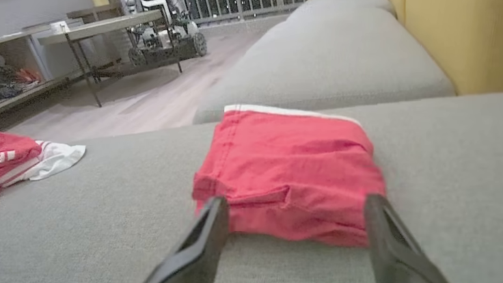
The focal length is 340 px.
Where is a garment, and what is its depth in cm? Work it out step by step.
Location: (294, 173)
Edge pixels: (204, 162), (384, 188)
Span in the image = sqrt((384 - 204)^2 + (188 - 162)^2) = 182 px
Actual span: about 14.9 cm
Distance = focal length * actual span / span in the image = 340 * 14.9 / 182 = 27.8 cm
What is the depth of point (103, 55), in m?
3.232
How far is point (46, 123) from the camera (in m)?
2.092
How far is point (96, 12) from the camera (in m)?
2.785
